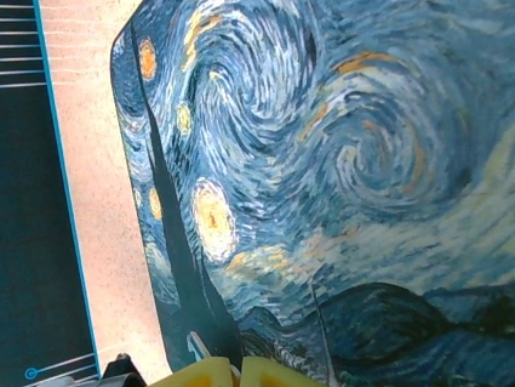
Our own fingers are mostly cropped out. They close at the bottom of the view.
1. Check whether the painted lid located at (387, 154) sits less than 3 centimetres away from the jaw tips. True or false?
false
